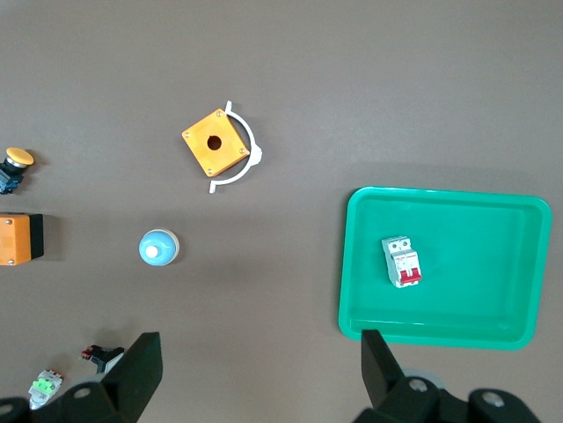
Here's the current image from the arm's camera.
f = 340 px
[INFO] distance from camera to the spot at 196,362: 0.621 meters
[INFO] the spot at 373,93 camera range: 0.560 meters
[INFO] closest between the spot at 126,292 and the spot at 132,357: the spot at 132,357
[INFO] camera proximity the spot at 455,199 vs the spot at 82,384: the spot at 82,384
[INFO] the spot at 207,140 observed depth: 0.510 meters
[INFO] the spot at 82,384–the spot at 373,93 distance: 0.559 meters
[INFO] the spot at 196,362 → the spot at 132,357 length: 0.552 meters
[INFO] line length the spot at 207,140 to the spot at 126,292: 0.316 meters
